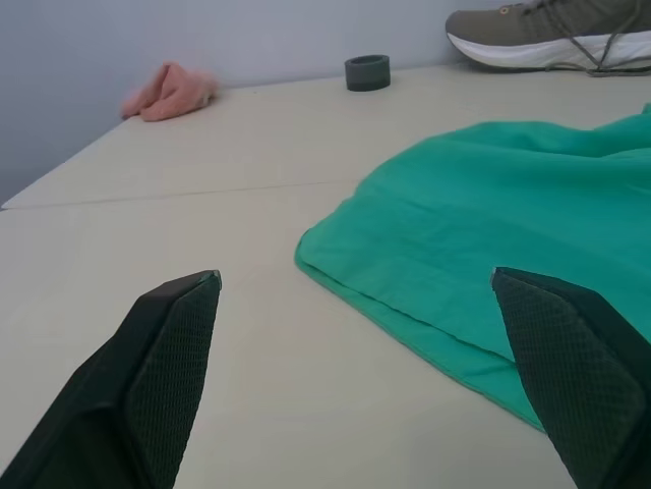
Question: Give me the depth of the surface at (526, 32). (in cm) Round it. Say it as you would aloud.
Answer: fifty centimetres

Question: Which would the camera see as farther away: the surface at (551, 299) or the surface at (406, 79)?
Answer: the surface at (406, 79)

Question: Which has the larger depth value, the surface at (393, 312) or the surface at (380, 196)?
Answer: the surface at (380, 196)

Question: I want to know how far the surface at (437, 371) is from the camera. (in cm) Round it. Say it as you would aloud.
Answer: eighteen centimetres

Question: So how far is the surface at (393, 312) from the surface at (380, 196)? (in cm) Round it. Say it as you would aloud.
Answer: nine centimetres

